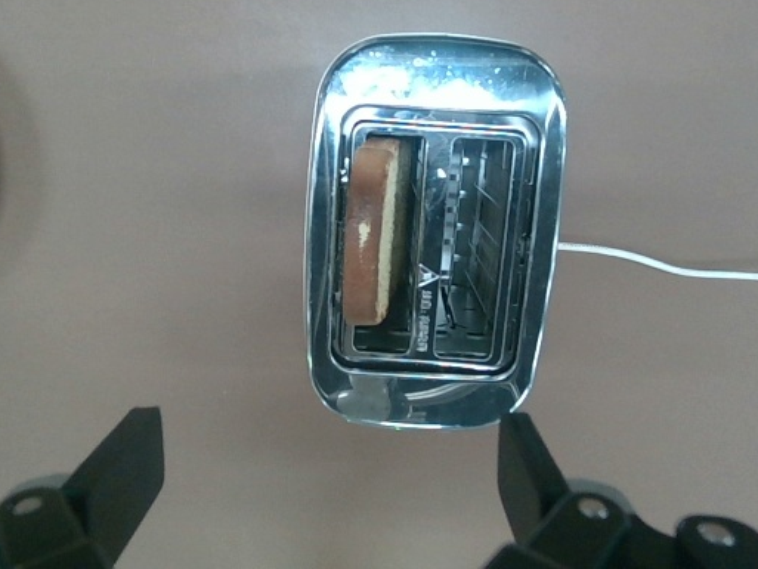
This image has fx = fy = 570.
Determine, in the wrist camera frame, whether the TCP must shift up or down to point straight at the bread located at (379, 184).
Up.
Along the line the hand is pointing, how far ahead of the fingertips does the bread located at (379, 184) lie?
14.1 cm.
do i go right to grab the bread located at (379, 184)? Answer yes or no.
Yes.
